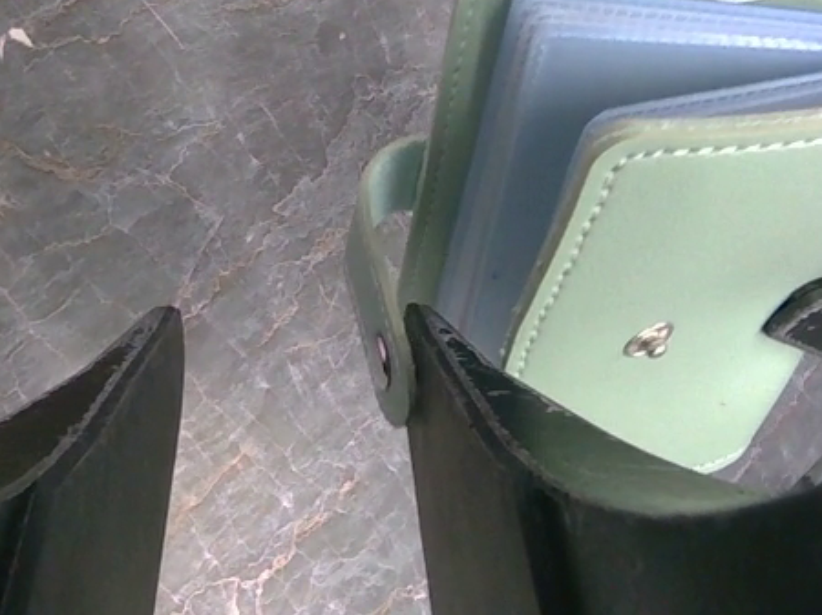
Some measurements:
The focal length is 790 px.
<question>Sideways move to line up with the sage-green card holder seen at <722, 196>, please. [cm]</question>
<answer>right 5.8</answer>
